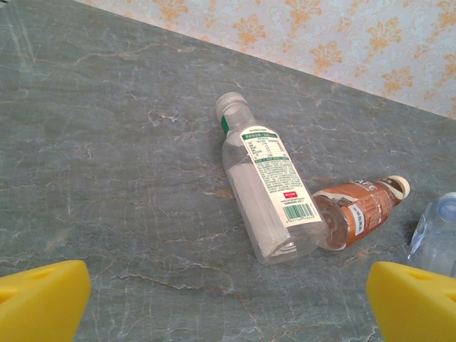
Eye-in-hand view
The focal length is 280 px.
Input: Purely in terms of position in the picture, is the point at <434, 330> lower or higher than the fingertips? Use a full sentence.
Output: The point at <434, 330> is lower in the picture.
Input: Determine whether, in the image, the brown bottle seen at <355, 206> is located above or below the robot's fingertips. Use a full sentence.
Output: In the image, the brown bottle seen at <355, 206> is above the robot's fingertips.
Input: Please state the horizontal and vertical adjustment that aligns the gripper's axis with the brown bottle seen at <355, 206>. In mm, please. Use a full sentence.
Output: Aligning the claw with the brown bottle seen at <355, 206> in the gripper's own frame takes 118 mm right and 71 mm down.
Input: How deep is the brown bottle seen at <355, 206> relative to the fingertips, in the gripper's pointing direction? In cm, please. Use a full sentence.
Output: The approach-axis offset between the TCP and the brown bottle seen at <355, 206> is 15.2 cm.
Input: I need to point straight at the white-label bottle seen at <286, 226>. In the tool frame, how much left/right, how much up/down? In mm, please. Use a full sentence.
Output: To center the white-label bottle seen at <286, 226> on the tool axis, the gripper moves 46 mm right and 65 mm down.
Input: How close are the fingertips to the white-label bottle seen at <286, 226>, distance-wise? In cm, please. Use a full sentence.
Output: The gap from the gripper tips to the white-label bottle seen at <286, 226> is around 14.0 cm.
